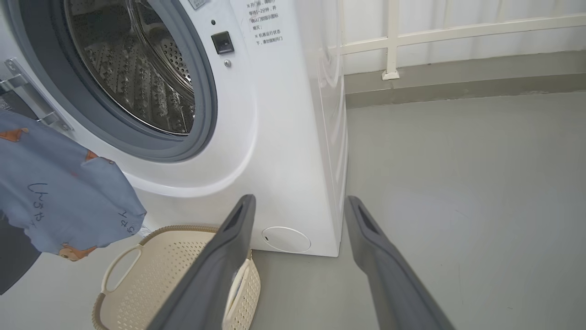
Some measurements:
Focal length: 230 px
- Depth reading at point column 132, row 25? Answer in cm. Number only.
= 55.2
- What's the camera depth reading for point column 475, row 246? Answer in cm. Number only.
= 45.0
- Does point column 481, row 240 appear closer to the camera than point column 280, row 199 in this picture? Answer yes or no.
= No.
- I'd like the distance from the camera to point column 213, row 16. Answer in cm. Number only.
= 23.8
- Which would the camera see as farther away: point column 266, row 214 or point column 223, row 150?
= point column 266, row 214
- Tell me the distance between point column 213, row 16 and point column 132, row 25. Answer in cm. Number only.
= 48.7
